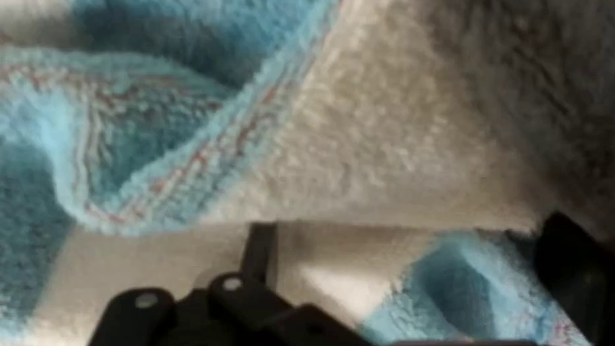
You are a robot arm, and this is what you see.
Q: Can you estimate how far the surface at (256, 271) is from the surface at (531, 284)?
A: 8.2 centimeters
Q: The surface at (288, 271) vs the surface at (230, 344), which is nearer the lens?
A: the surface at (230, 344)
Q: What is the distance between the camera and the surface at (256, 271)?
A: 12.6 centimeters
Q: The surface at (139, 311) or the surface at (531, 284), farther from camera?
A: the surface at (531, 284)
